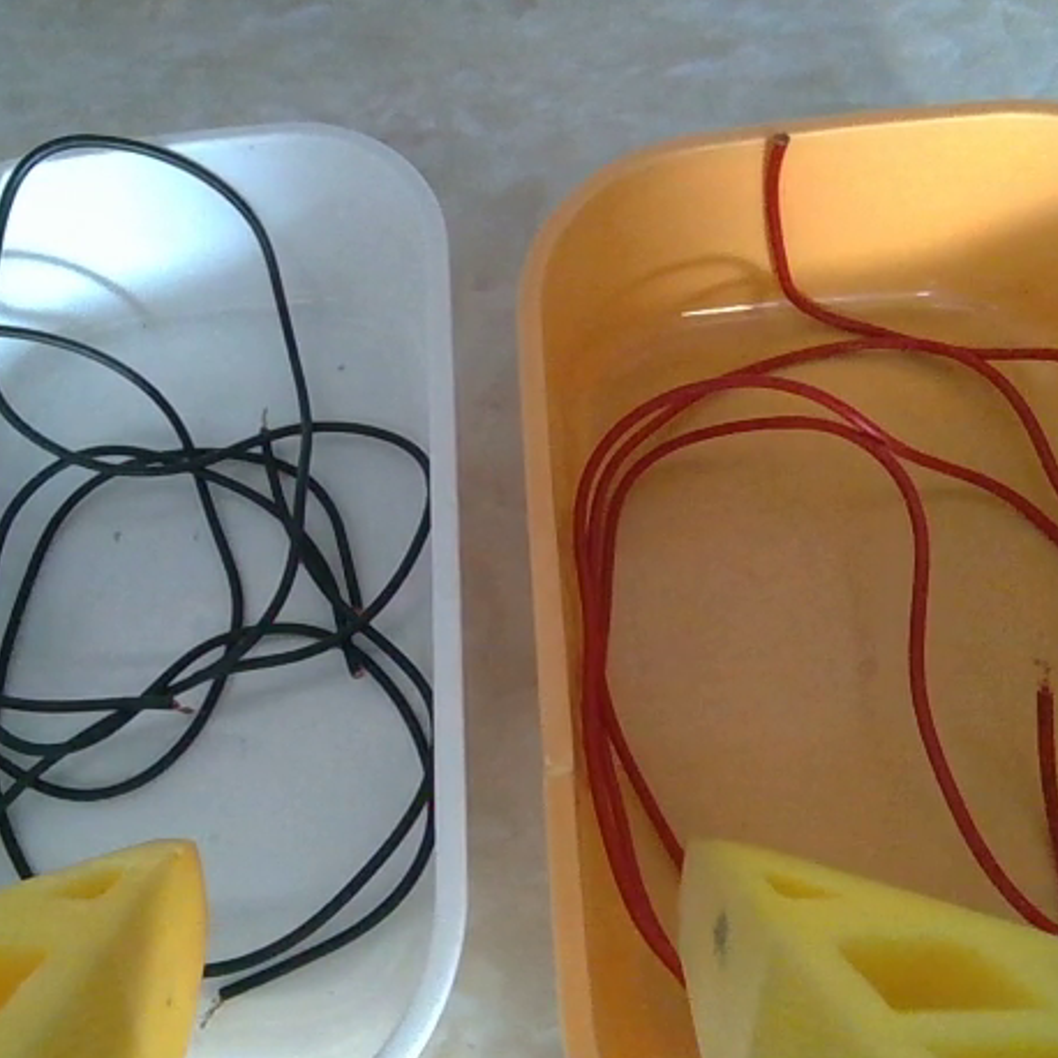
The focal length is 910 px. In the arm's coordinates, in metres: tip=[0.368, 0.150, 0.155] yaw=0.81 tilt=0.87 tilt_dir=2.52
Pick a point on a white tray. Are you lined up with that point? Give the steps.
White tray: at (440, 444)
Spot straight below the gripper: (534, 915)
Error right in the image ≈ -0.012 m
Error up in the image ≈ 0.095 m
Image right, in the arm's axes = (cos(yaw), sin(yaw)) = (cos(0.81), sin(0.81)) = (0.689, 0.724)
Image up, in the arm's axes = (-sin(yaw), cos(yaw)) = (-0.724, 0.689)
Move = error right · image right + error up · image up = -0.012 · (0.689, 0.724) + 0.095 · (-0.724, 0.689) = (-0.077, 0.057) m
New position = tip + move = (0.368, 0.150) + (-0.077, 0.057) = (0.291, 0.207) m
Distance to move = √((-0.077)² + 0.057²) = 0.096 m
Lined up (within 0.02 m)? 0.096 ≥ 0.02, so no
